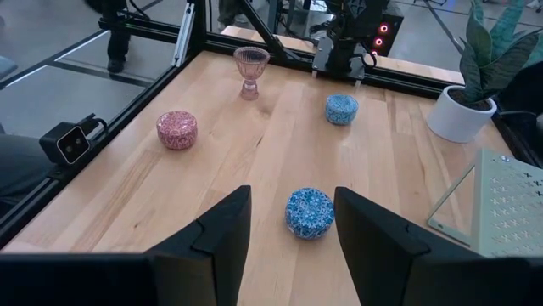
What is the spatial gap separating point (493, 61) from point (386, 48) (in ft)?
7.91

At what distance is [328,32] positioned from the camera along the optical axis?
63.4cm

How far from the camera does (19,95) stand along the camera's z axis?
1.76 meters

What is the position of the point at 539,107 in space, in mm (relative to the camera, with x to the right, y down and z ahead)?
(605, -97, 614)

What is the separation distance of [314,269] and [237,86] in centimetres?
41.1

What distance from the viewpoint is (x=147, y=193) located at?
0.38 meters

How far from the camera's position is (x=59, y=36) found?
7.767 feet

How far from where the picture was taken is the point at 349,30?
0.59 meters

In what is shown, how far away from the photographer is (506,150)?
0.54 meters

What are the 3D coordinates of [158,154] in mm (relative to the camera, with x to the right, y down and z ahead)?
(-177, 5, 435)

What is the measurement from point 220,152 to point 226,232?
0.39 meters

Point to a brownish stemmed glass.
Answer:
[252,70]

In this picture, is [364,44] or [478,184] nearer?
[478,184]

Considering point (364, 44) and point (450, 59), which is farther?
point (450, 59)

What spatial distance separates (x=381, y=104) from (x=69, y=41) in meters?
2.75

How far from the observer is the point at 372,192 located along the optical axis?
0.43m

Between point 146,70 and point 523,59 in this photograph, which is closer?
point 523,59

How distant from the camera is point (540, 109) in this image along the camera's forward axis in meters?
0.61
